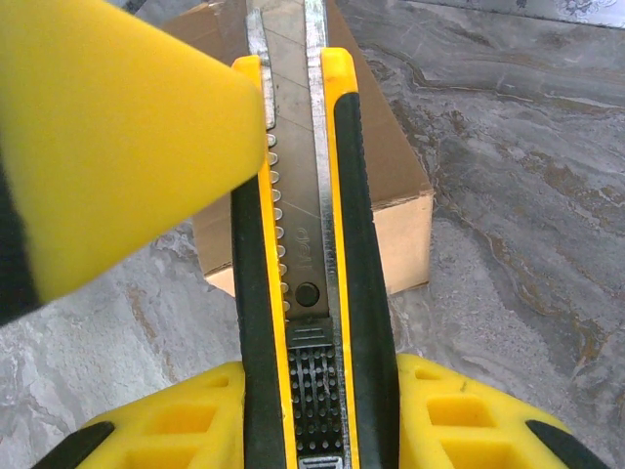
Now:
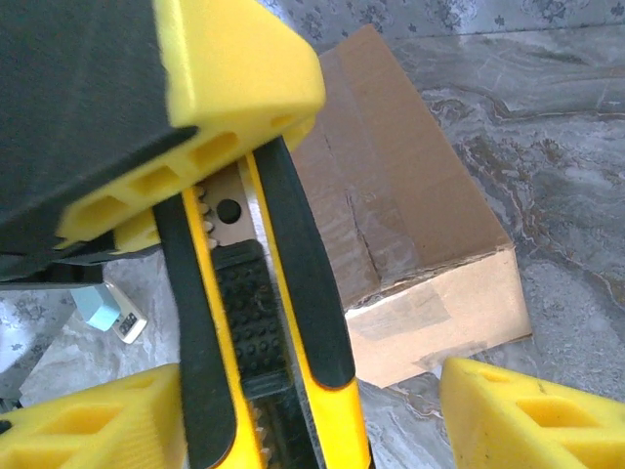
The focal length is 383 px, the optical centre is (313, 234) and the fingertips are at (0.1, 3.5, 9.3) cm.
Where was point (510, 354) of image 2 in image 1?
[408, 299]
